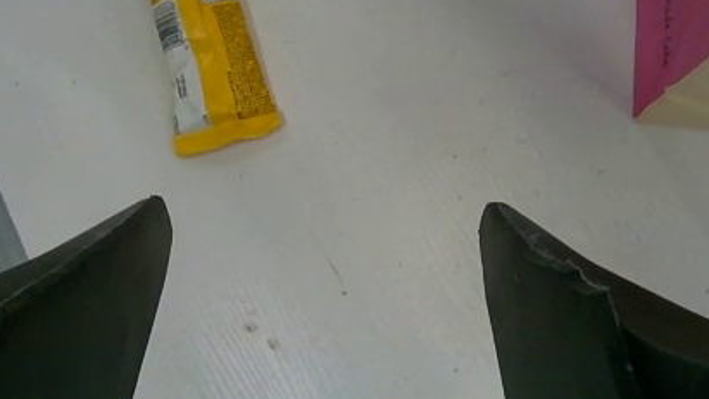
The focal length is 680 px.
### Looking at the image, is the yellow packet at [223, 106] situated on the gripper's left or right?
left

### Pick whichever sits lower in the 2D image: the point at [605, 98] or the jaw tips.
the jaw tips

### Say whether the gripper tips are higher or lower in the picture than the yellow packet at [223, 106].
lower

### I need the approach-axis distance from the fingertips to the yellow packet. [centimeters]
18.1

